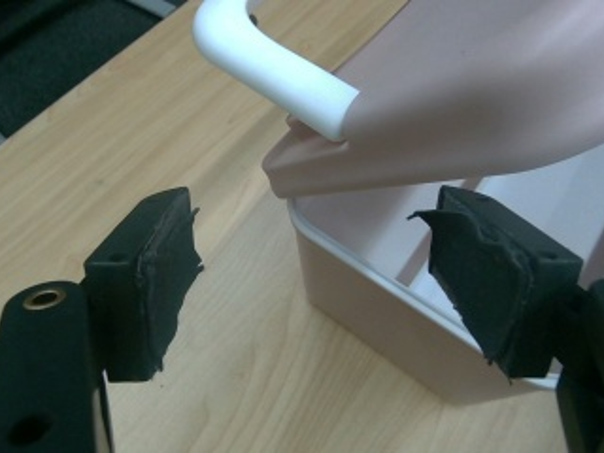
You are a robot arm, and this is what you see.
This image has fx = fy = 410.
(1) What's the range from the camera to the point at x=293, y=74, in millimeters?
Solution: 136
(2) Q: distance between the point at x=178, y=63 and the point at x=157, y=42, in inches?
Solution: 2.0
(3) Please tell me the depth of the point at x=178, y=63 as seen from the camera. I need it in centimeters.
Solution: 46.1
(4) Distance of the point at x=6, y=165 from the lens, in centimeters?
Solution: 39.9
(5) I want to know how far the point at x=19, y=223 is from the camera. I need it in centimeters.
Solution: 36.5
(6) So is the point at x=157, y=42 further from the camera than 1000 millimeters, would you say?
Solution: no
